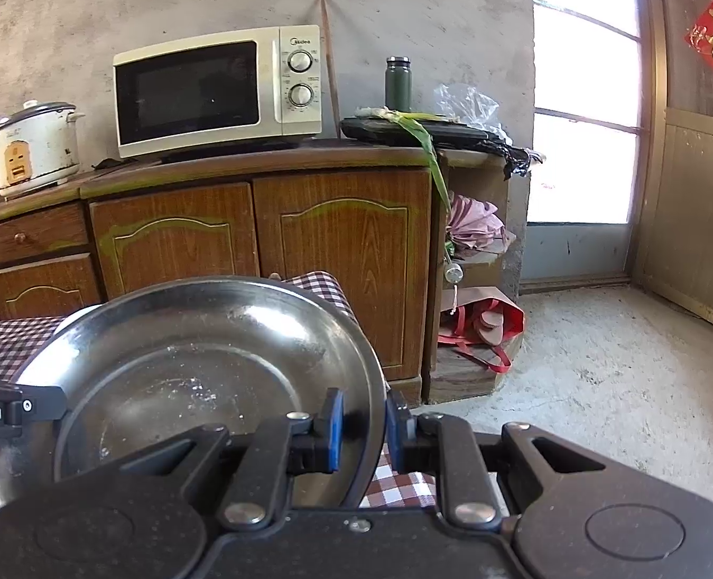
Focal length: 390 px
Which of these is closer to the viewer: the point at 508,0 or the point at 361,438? the point at 361,438
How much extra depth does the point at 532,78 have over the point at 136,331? about 40.2 inches
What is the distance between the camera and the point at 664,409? about 37.0 inches
